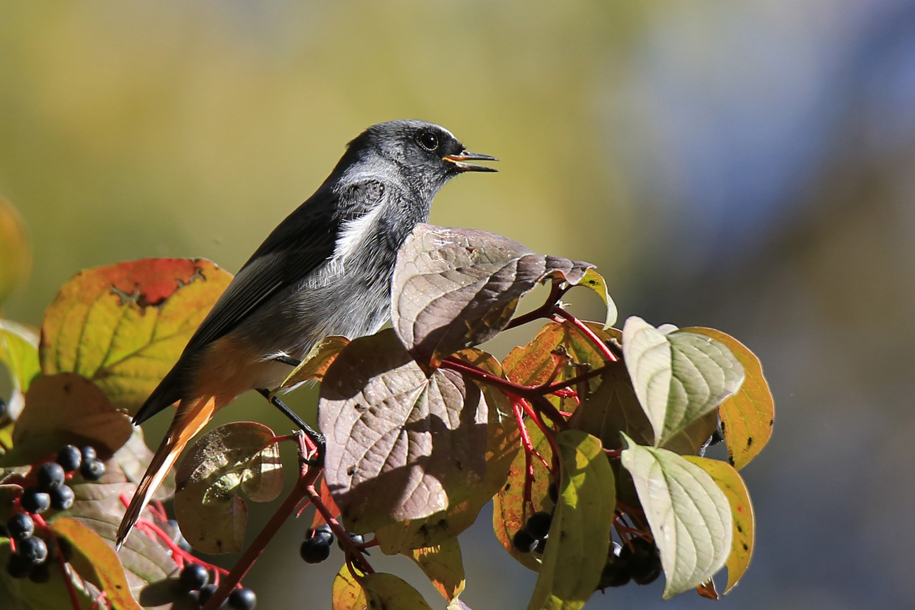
Operator: Please report the distance between the lens and the orange-red leaf at x=128, y=323. (Unit: cm) Tell me briefly.
Robot: Maybe 25.5 cm.
